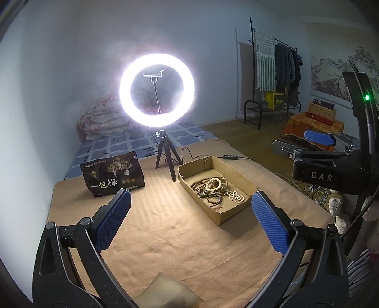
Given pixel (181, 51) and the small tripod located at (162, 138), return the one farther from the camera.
Pixel (181, 51).
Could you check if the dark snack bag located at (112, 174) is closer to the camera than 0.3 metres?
No.
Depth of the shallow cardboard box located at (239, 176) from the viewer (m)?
0.489 metres.
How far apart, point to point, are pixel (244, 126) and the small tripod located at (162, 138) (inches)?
69.7 inches.
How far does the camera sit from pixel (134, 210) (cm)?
42.9 centimetres.
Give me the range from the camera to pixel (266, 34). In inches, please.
57.0 inches.
